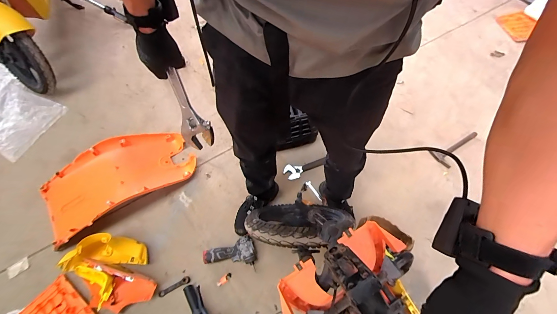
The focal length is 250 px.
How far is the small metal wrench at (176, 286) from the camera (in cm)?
96.5
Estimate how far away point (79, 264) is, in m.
0.901
